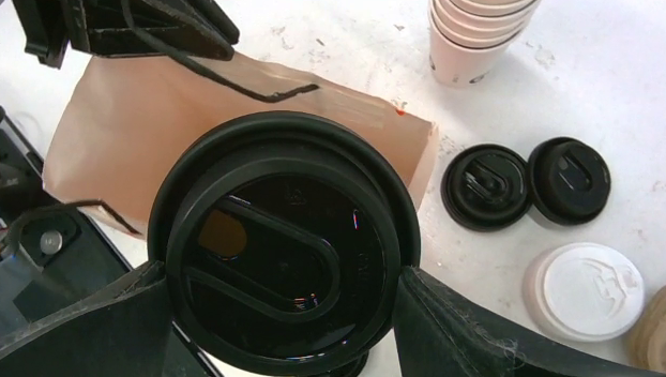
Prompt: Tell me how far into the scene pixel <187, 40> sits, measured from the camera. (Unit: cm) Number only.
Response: 25.0

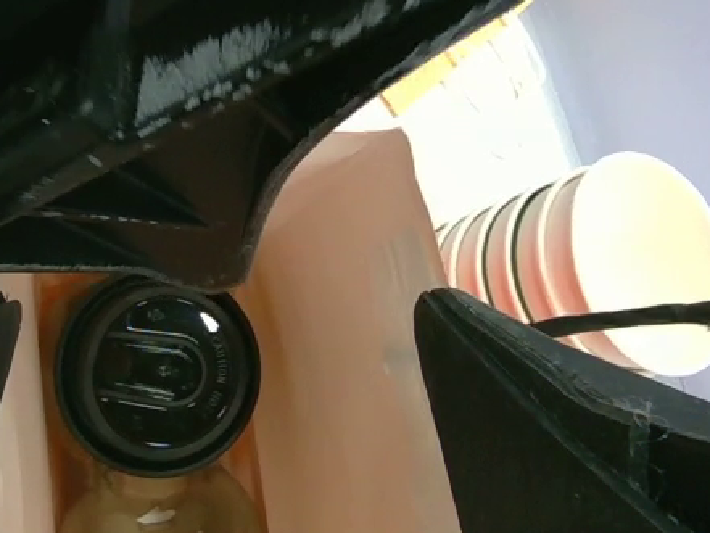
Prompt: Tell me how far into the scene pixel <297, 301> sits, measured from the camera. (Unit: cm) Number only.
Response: 30.4

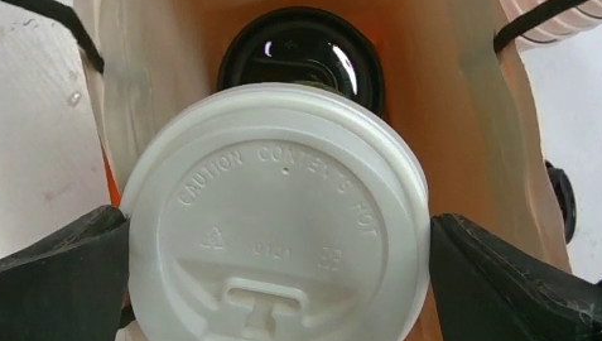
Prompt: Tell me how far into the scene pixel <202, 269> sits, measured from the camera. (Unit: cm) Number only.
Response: 14.0

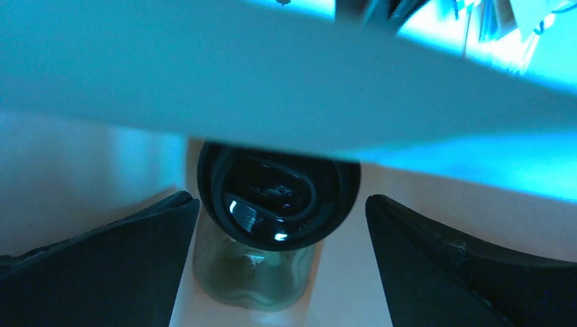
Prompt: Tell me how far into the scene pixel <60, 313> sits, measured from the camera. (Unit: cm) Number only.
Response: 6.3

